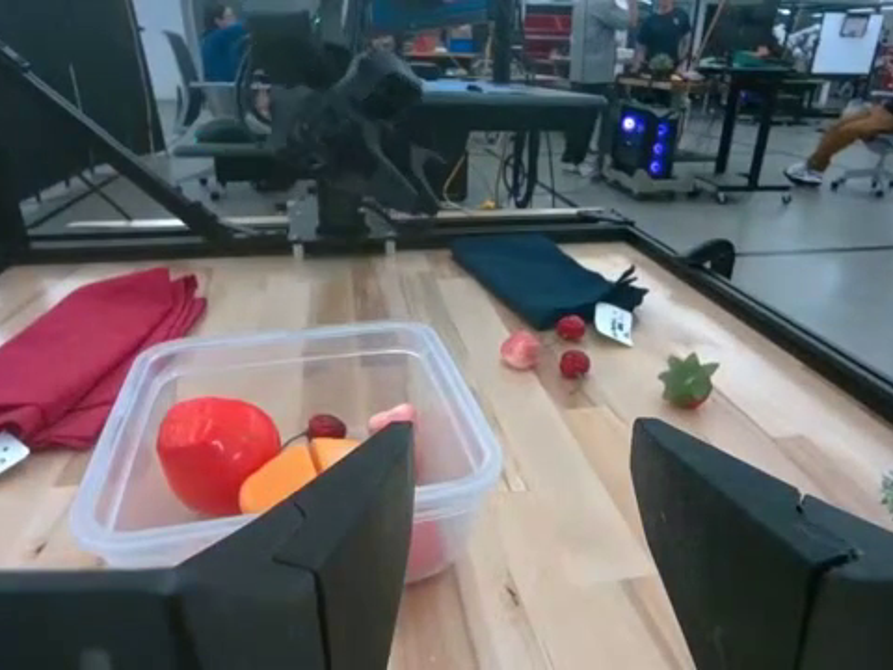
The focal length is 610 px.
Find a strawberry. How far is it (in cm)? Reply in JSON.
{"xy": [573, 361], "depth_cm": 46.1}
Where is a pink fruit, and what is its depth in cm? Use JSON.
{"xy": [521, 347], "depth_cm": 47.0}
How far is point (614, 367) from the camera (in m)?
0.484
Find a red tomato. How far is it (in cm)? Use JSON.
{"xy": [218, 434], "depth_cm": 29.7}
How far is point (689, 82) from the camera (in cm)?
377.0
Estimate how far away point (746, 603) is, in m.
0.070
